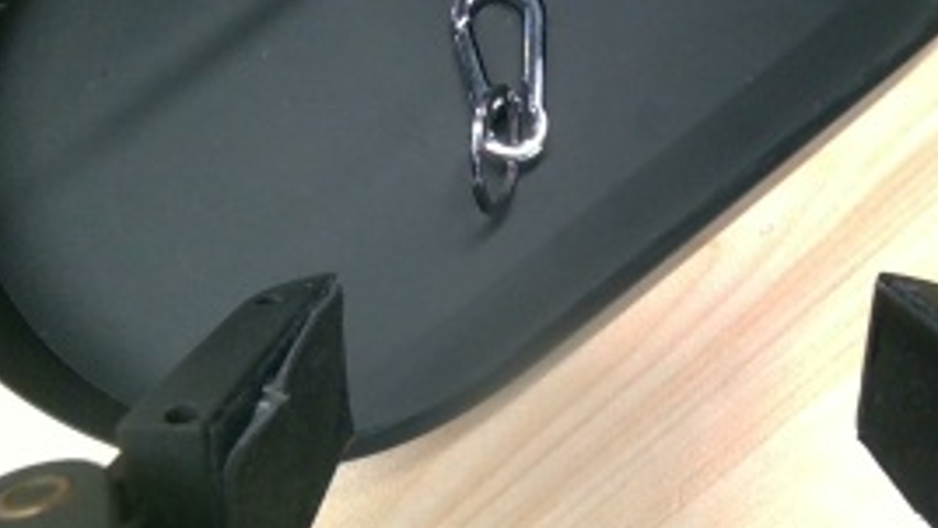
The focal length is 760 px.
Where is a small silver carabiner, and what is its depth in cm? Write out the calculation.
Pixel: (509, 110)
Edges: (468, 93), (545, 90)
Apparent span = √((545 − 468)² + (93 − 90)²) = 77 px
Actual span ≈ 1.9 cm
Distance from the camera = focal length × actual span ÷ apparent span = 760 × 1.9 ÷ 77 = 18.8 cm
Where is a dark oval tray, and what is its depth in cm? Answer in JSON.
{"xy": [169, 113], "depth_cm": 18.2}
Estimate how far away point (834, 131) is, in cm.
20.5
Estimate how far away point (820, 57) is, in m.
0.204
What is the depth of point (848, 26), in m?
0.205
